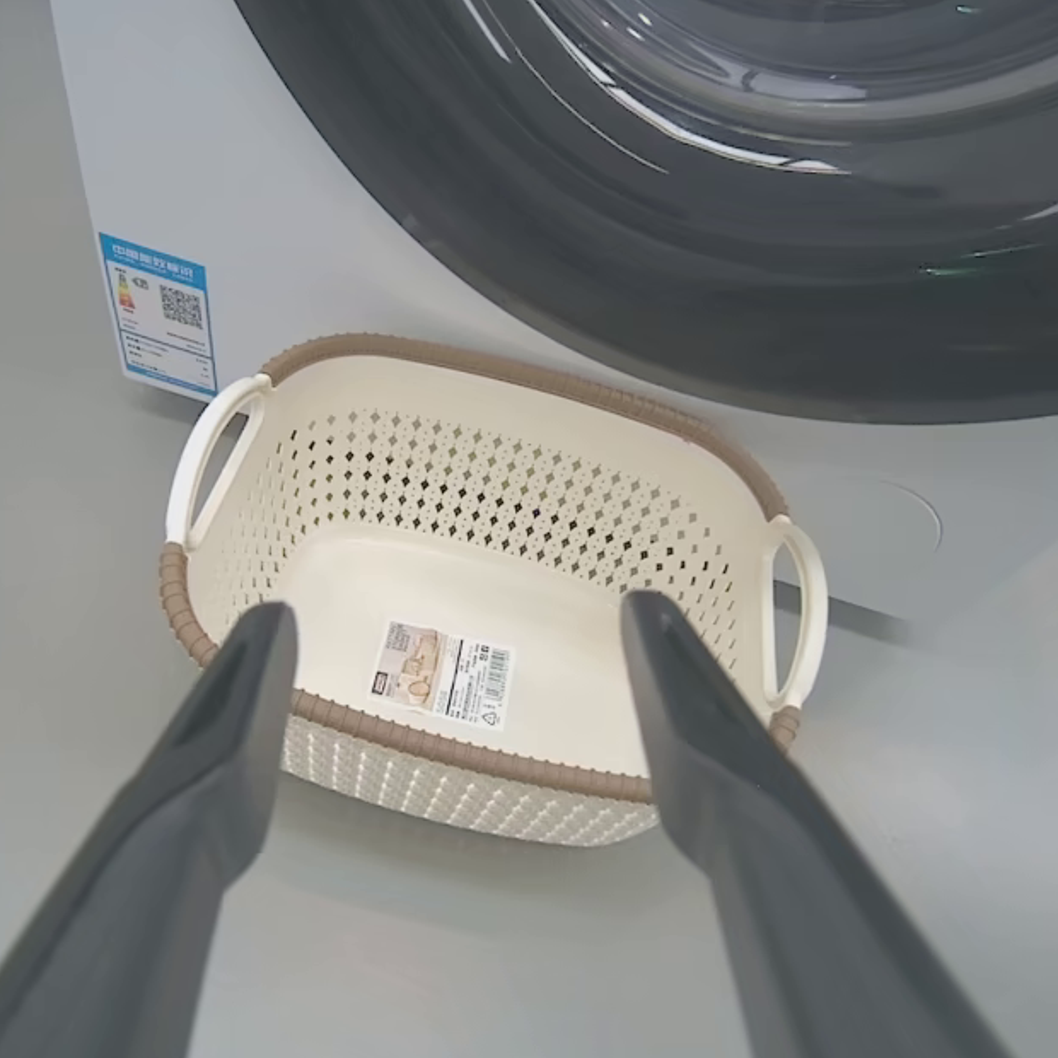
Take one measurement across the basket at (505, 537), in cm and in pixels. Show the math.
Actual size ~ 22.9 cm
Endpoints: (431, 820), (549, 371)
Apparent size = sqrt((549 - 431)**2 + (820 - 371)**2) = 464 px
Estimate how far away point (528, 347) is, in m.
0.44
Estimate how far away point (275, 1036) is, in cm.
36.1
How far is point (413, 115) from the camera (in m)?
0.34
